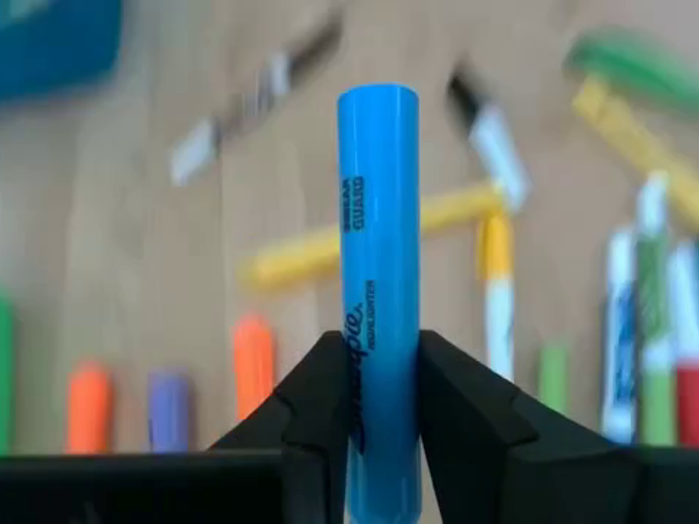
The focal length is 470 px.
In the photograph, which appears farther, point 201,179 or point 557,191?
point 201,179

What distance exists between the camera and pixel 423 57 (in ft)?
0.91

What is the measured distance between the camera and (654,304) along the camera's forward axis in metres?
0.20

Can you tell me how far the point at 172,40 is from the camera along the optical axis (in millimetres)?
311

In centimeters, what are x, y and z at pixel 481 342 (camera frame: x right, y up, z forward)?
(5.8, -3.6, 21.1)

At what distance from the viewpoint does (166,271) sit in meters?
0.25

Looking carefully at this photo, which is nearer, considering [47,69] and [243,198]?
[243,198]

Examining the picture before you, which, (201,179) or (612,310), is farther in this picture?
(201,179)

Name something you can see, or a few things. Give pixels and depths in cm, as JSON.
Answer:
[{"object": "light blue highlighter", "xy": [379, 248], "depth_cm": 9.2}]

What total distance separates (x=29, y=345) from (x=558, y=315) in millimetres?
265

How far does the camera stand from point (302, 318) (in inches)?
8.95

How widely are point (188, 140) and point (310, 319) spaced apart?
0.447 feet

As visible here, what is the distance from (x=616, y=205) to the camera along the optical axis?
22.7 centimetres

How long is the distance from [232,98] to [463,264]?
171mm

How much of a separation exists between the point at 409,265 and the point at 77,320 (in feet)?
0.72

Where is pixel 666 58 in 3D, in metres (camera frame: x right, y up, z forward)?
(0.166, 0.107, 0.253)

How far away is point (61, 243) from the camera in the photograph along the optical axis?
0.26 meters

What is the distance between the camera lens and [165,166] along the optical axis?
0.896 ft
